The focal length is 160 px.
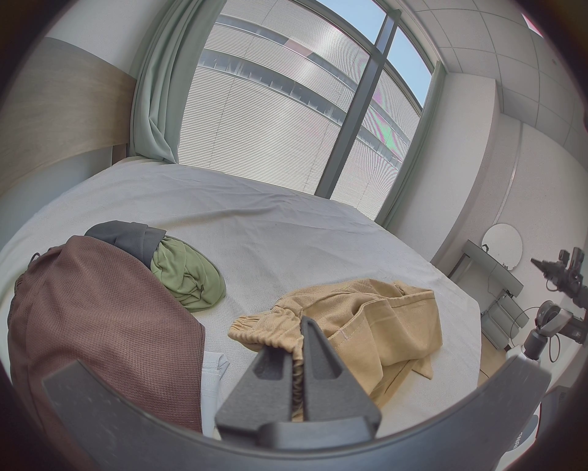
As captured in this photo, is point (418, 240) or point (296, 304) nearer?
point (296, 304)

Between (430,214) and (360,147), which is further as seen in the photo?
(430,214)

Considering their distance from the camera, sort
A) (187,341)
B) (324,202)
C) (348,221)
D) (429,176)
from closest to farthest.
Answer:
(187,341) → (348,221) → (324,202) → (429,176)

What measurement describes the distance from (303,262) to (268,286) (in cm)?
13.2

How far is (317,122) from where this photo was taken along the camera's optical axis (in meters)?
1.150

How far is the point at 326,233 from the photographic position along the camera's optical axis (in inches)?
25.06

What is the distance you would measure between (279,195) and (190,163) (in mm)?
661

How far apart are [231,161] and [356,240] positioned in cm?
97.7

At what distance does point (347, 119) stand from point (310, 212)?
43.79 inches

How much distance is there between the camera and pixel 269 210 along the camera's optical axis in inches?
24.47

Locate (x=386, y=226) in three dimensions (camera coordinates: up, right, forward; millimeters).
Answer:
(131, 1220, 1911)

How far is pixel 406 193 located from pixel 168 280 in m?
2.341

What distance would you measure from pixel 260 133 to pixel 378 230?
1127mm

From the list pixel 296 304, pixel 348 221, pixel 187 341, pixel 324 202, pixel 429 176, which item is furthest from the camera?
pixel 429 176

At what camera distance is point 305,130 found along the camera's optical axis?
1147 mm

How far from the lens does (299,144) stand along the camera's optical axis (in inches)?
47.13

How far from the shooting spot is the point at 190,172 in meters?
0.719

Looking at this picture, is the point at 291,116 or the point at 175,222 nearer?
the point at 175,222

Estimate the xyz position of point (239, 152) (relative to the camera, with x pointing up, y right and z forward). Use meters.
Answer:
(0.598, -0.386, 1.021)

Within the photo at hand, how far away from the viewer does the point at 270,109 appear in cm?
94.6

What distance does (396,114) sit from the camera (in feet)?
4.331

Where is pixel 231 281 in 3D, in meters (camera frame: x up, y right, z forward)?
(-0.080, -0.110, 0.264)

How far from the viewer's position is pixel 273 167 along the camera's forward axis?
47.46 inches
